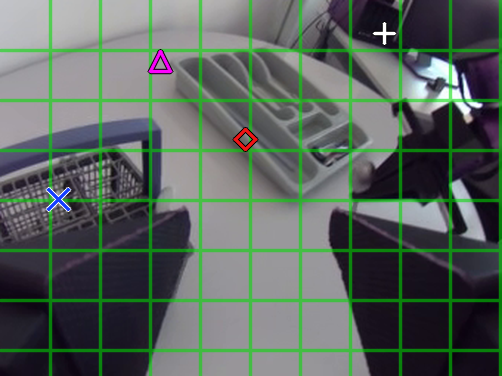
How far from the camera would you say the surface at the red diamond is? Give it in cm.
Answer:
about 53.1 centimetres
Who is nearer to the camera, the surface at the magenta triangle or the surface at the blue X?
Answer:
the surface at the blue X
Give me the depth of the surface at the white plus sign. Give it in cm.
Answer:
about 124.8 centimetres
